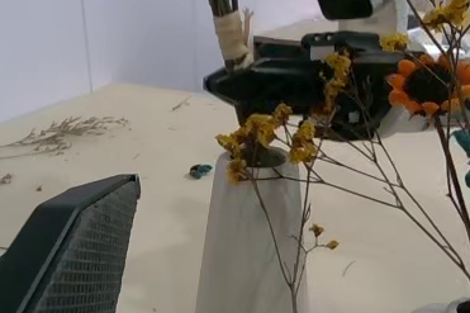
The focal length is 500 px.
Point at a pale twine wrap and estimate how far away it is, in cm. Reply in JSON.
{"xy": [232, 31], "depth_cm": 24.3}
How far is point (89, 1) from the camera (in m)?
0.815
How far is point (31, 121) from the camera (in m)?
0.744
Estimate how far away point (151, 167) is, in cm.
61.2
